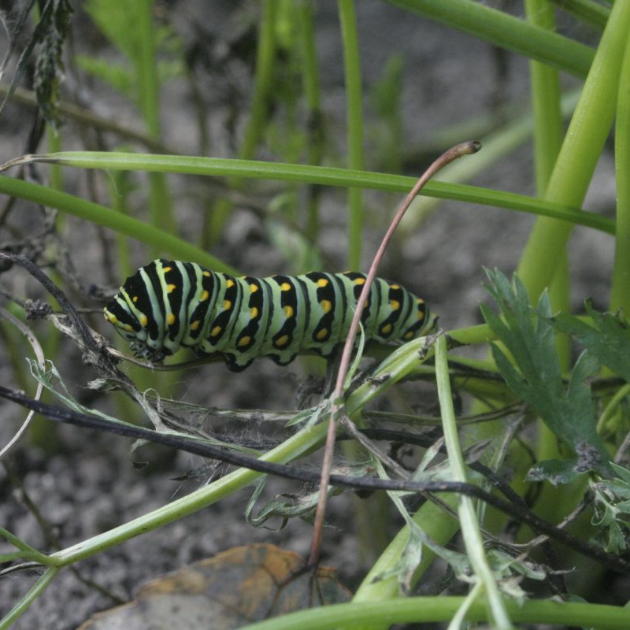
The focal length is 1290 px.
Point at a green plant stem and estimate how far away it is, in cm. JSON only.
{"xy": [235, 479], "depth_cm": 14.3}
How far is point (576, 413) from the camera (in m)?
0.155
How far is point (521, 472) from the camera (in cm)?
17.9
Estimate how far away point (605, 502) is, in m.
0.150
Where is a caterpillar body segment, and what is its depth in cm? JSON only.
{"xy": [257, 313], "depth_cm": 16.3}
